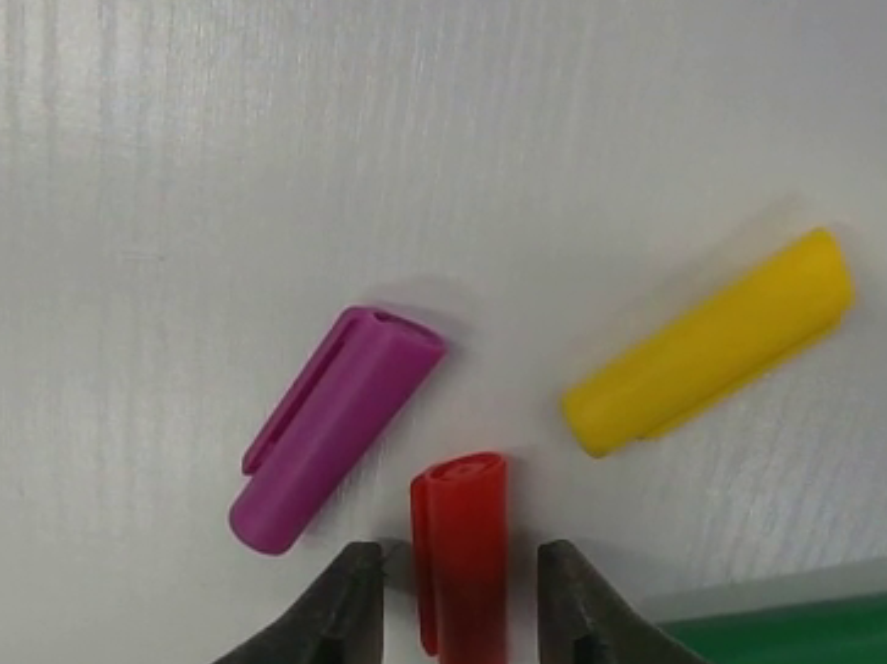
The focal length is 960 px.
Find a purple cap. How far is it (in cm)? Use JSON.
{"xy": [370, 362], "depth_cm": 13.2}
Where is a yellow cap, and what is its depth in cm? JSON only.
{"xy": [788, 301], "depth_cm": 12.5}
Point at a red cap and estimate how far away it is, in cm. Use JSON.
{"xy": [463, 494], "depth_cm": 13.9}
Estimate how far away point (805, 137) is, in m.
0.125
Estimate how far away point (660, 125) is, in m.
0.125
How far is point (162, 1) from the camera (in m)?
0.122
